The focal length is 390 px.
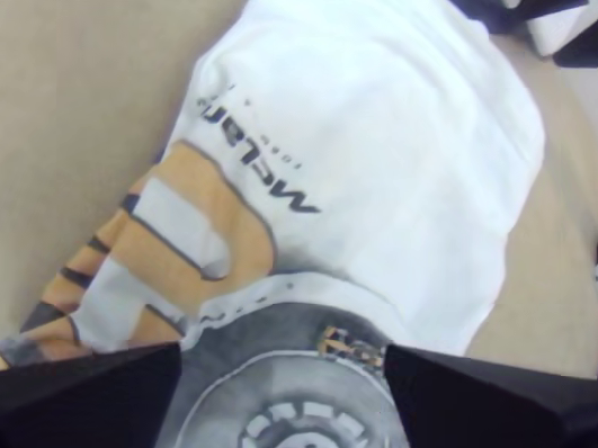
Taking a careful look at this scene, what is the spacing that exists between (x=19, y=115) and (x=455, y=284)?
0.245m

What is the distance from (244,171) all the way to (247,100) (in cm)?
3.1

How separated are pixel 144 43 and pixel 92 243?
129mm

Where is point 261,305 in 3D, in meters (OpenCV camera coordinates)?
(-0.014, 0.031, 0.147)

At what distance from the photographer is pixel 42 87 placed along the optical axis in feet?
0.538

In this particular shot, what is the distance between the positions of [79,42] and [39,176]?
84 millimetres

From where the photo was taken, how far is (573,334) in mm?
346

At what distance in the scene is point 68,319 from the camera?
114mm

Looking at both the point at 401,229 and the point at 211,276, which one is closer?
the point at 211,276

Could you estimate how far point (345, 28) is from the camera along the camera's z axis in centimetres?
18.5

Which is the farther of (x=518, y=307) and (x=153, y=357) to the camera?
(x=518, y=307)

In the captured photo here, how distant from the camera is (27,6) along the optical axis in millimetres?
166

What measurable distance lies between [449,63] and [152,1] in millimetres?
187

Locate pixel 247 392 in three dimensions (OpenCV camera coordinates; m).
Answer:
(-0.019, 0.063, 0.135)

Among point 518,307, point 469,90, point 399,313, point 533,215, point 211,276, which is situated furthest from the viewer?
point 533,215

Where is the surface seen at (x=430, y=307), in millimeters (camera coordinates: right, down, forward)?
(66, 41, 183)

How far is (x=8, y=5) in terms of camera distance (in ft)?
0.524

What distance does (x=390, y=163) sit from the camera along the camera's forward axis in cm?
18.1

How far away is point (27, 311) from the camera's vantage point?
141 millimetres

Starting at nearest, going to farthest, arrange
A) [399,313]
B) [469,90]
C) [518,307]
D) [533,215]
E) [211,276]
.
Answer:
[211,276], [399,313], [469,90], [518,307], [533,215]

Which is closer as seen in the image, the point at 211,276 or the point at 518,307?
the point at 211,276

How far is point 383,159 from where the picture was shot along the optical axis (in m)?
0.179

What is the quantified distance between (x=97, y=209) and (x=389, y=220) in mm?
137
